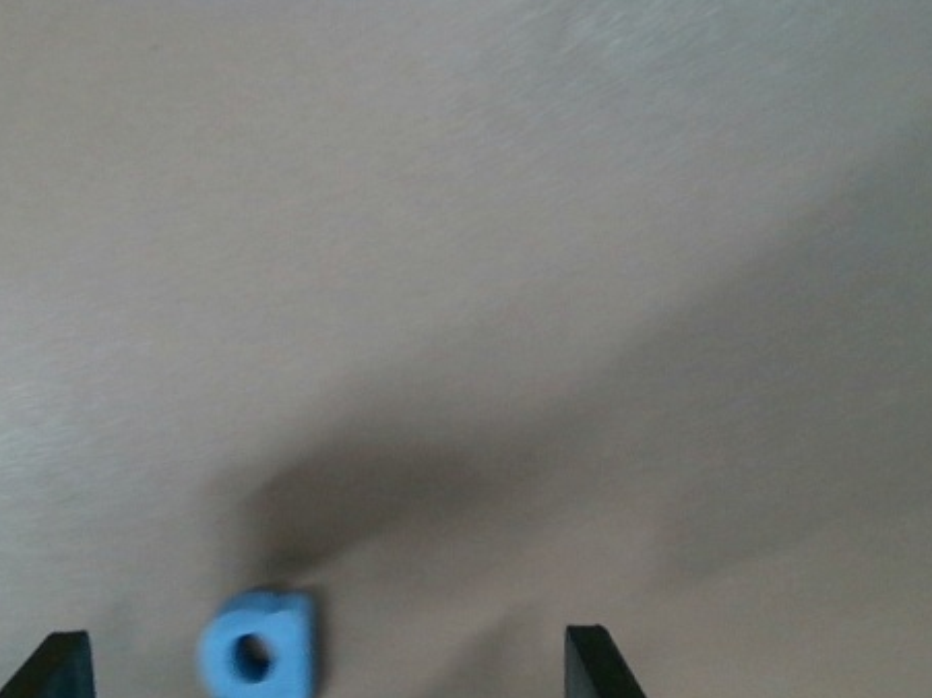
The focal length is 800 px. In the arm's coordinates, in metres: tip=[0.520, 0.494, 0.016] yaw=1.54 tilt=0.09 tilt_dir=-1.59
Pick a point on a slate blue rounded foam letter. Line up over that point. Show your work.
Slate blue rounded foam letter: at (257, 649)
Going straight down, the gripper lands at: (342, 598)
Offset right in the image ≈ -0.020 m
Offset up in the image ≈ -0.013 m
Image right, in the arm's axes = (cos(yaw), sin(yaw)) = (cos(1.54), sin(1.54)) = (0.031, 1.000)
Image up, in the arm's axes = (-sin(yaw), cos(yaw)) = (-1.000, 0.031)
Move = offset right × image right + offset up × image up = -0.020 × (0.031, 1.000) + (-0.013) × (-1.000, 0.031) = (0.012, -0.020) m
Target = tip + move = (0.520, 0.494) + (0.012, -0.020) = (0.532, 0.474) m
Distance to move = √(0.012² + (-0.020)²) = 0.023 m
Lined up before the move (within 0.02 m)? 0.023 ≥ 0.02, so no
